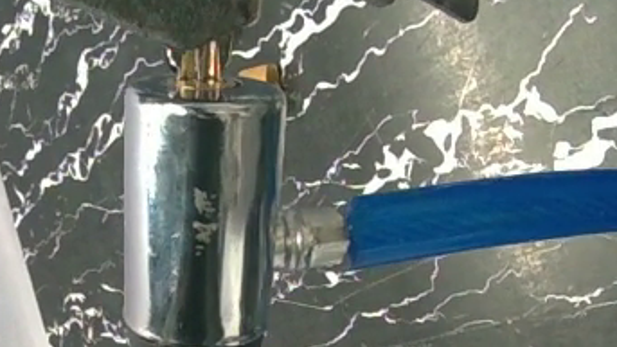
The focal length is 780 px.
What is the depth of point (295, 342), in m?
0.509
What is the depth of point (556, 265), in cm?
37.3
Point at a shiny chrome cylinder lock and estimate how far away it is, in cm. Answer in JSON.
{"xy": [198, 133], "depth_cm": 10.8}
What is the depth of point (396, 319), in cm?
44.7
